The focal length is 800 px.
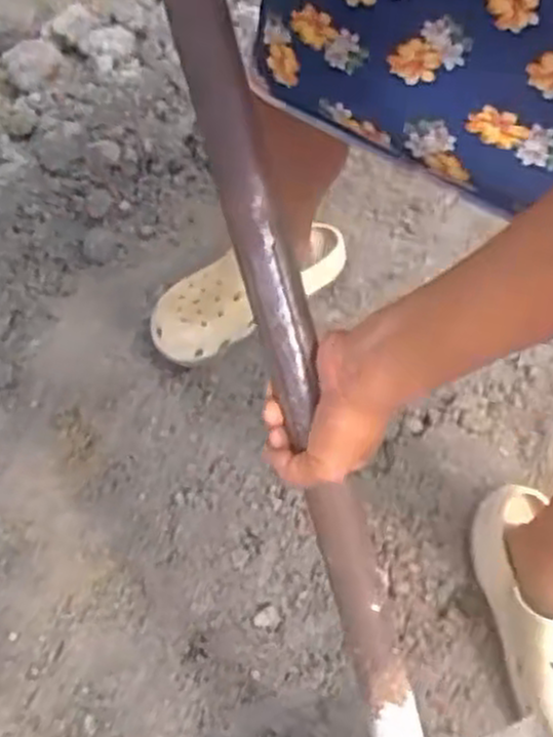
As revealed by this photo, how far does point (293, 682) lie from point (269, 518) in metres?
0.17

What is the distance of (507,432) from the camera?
0.92 meters

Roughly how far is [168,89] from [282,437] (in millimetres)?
779

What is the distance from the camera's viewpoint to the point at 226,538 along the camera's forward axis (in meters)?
0.83

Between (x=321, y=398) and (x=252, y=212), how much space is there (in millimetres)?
113

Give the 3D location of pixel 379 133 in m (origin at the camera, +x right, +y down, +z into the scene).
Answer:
(0.065, -0.153, 0.537)

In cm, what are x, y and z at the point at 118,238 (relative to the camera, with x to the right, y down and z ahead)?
(-21.2, -16.9, 105.3)

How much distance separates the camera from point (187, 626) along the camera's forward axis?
0.78 m

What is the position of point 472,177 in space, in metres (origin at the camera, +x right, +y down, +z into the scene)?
(0.118, -0.116, 0.505)

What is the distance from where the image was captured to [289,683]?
75.0cm

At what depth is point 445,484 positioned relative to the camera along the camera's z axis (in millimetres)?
867

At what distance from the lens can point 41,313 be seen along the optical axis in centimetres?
97.9

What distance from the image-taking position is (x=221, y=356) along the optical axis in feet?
3.10

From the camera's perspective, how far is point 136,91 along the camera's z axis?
44.36 inches

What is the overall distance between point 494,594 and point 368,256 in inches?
18.27

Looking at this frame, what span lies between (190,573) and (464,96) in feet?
1.73

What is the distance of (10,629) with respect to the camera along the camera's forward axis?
30.49 inches
